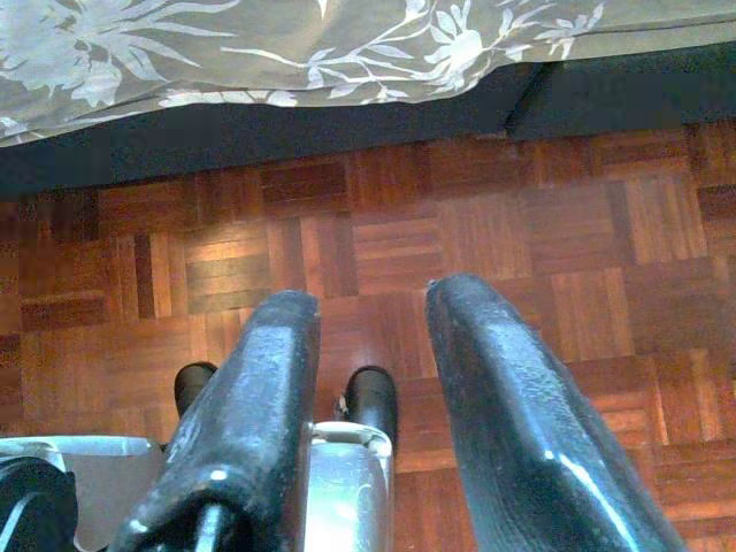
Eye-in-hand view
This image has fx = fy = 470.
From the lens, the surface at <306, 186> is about 70.9cm away.
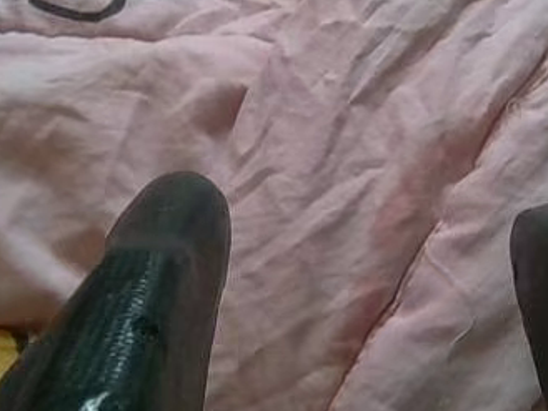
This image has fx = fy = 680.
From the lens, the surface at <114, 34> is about 25.6cm away.
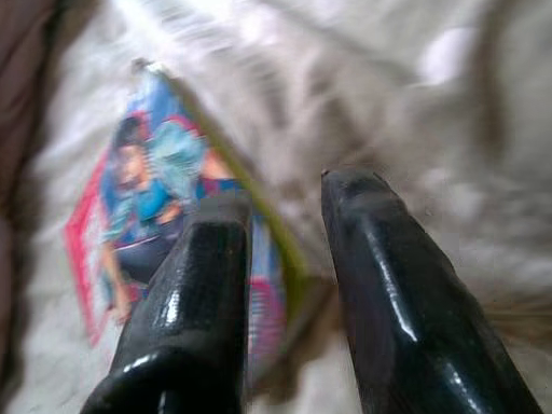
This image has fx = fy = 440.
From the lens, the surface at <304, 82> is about 20.5cm away.
